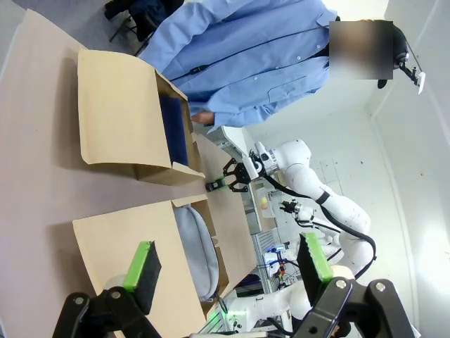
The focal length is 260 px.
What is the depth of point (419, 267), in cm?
264.1
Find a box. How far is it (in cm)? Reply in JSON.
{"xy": [121, 87], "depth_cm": 40.8}
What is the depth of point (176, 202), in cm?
45.3
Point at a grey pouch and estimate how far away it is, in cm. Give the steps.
Position in the image: (200, 253)
Edge pixels: (186, 205), (212, 297)
Size in pixels = sqrt((212 - 186)^2 + (297 - 205)^2) = 96 px
True size ≈ 19.2 cm
Depth = focal length * true size / size in pixels = 260 * 19.2 / 96 = 52.0 cm
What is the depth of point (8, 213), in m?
0.217
